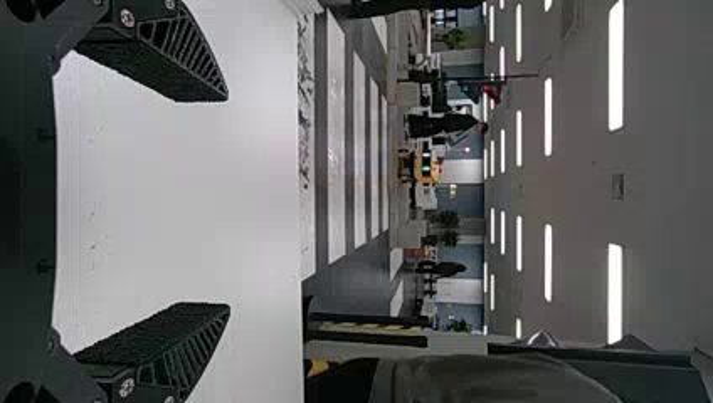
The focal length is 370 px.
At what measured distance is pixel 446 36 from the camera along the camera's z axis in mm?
8635

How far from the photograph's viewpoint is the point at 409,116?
8304 mm

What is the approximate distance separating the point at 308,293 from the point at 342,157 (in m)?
1.43

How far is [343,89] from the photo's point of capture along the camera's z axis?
3634 mm

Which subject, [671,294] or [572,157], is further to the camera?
[572,157]

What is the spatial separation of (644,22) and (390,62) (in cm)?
376.7

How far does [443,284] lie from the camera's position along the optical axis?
9.65m

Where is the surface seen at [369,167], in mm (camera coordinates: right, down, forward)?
(90, -431, 4792)

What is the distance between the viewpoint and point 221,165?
41.7cm

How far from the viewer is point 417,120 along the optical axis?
26.994 feet

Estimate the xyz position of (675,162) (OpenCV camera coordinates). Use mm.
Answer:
(2351, -286, 2719)

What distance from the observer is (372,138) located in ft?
16.33

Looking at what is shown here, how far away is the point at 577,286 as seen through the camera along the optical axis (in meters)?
4.66

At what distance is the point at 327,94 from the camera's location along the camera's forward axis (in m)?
3.12

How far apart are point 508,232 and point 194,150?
28.351ft

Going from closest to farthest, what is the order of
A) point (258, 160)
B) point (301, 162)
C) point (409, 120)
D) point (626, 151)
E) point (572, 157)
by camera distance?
1. point (258, 160)
2. point (301, 162)
3. point (626, 151)
4. point (572, 157)
5. point (409, 120)

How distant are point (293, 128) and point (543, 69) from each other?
673.5 cm

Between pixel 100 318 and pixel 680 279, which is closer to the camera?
pixel 100 318

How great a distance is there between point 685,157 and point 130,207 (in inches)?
135.68

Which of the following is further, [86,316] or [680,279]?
[680,279]

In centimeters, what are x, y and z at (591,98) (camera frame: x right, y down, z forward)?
(270.6, -120.7, 428.6)

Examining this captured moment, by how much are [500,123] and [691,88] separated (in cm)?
626.6

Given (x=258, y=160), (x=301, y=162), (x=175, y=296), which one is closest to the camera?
(x=175, y=296)
